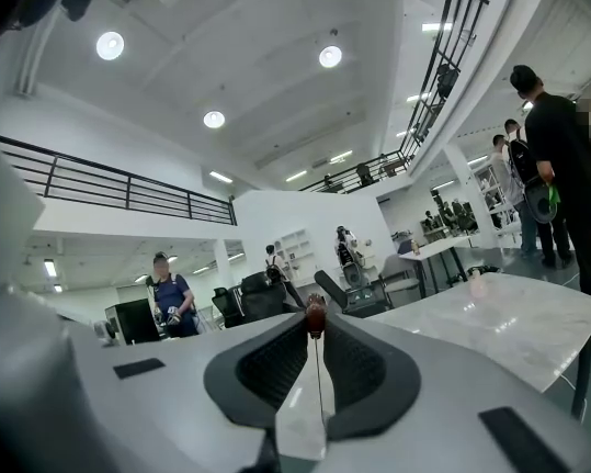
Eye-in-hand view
How far is the spot at (328,201) from me, looking through this camera (centimetres)? A rough figure will do.
368

does the spot at (251,138) exceed 240 centimetres in distance from the camera
Write 1 for yes and 0 for no.
1

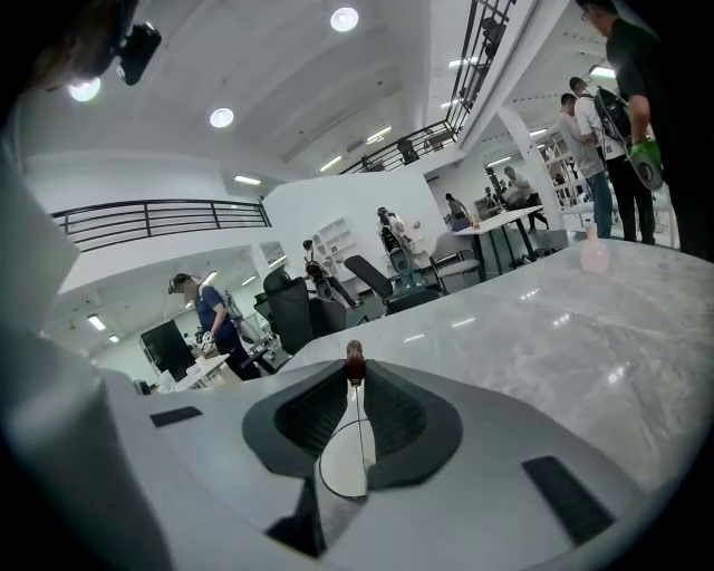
How far is the thin spoon @ (354,358) from me, looking through this camera (centimetres)? A rough figure will do.
10

does the spot at (396,286) exceed 200 centimetres in distance from the camera
Write 1 for yes and 0 for no.
1

